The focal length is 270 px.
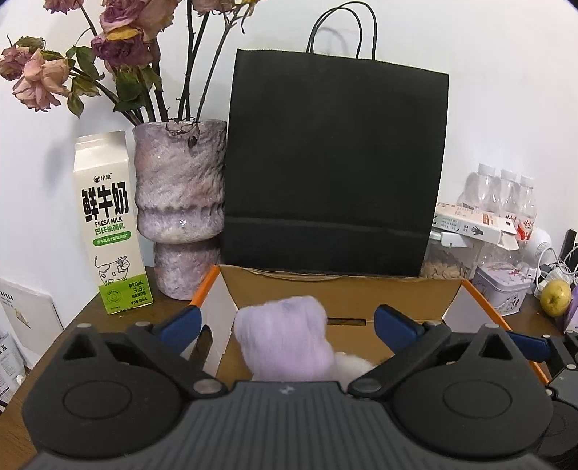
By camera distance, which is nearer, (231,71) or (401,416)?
(401,416)

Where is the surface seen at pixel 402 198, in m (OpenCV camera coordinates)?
(0.133, -0.043, 0.299)

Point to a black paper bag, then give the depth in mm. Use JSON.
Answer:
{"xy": [333, 165], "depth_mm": 295}

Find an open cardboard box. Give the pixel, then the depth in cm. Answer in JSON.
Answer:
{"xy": [336, 292], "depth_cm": 32.3}

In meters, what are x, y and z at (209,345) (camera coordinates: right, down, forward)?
(-0.079, 0.109, 0.246)

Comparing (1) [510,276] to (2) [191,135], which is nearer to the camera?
(2) [191,135]

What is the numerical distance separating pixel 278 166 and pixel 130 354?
0.26 meters

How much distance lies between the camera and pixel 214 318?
0.27 m

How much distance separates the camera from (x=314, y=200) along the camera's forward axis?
309mm

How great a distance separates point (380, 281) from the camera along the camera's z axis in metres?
0.31

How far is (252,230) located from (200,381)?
266mm

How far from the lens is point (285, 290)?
32.5cm

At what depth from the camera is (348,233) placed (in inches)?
12.56

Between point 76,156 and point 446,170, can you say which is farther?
point 446,170

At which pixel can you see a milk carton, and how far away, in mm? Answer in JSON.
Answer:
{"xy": [107, 223], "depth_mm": 275}

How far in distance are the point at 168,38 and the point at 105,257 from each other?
1.163ft

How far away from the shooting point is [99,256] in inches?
10.96

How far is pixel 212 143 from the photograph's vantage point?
0.977 ft

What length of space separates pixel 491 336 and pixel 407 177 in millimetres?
246

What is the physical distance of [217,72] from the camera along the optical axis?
0.35 m
